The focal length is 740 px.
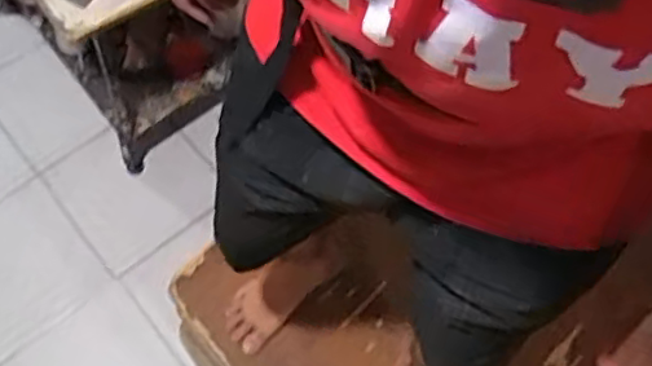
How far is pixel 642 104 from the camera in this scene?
35.2cm

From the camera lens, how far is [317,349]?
1311 millimetres

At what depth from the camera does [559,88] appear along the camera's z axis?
355 mm

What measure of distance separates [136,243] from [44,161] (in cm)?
39.1

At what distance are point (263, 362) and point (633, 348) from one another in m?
0.761

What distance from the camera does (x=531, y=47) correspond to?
0.322 meters

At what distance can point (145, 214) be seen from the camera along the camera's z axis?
1980mm

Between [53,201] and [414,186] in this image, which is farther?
[53,201]

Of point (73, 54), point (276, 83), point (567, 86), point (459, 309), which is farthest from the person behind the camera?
point (73, 54)

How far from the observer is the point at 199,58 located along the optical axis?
2021 mm

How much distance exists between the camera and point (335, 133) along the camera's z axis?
66.6cm

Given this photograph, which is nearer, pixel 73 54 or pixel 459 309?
pixel 459 309

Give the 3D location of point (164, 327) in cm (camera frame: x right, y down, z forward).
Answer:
(-41.4, 36.8, 187.8)

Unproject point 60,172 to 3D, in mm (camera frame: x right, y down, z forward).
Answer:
(-759, -26, 2025)

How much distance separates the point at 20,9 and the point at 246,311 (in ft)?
4.955

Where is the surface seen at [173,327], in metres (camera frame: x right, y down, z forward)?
(-0.389, 0.367, 1.873)

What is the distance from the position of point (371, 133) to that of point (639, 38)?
0.359 metres

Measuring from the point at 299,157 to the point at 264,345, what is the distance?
65.0cm

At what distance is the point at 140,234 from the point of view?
1959 mm

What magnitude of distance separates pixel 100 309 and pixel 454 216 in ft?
4.597

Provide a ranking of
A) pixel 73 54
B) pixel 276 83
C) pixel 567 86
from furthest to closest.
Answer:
pixel 73 54
pixel 276 83
pixel 567 86

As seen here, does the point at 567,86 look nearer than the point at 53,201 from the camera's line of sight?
Yes

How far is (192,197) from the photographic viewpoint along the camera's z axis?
1.994 metres
